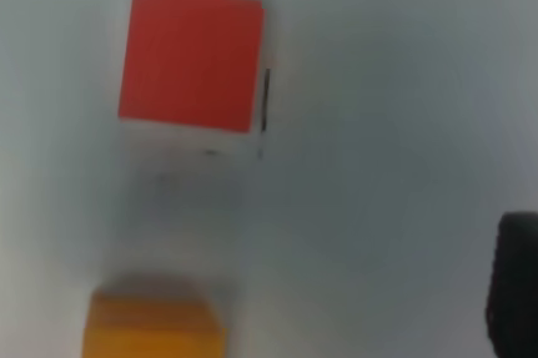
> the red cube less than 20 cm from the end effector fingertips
Yes
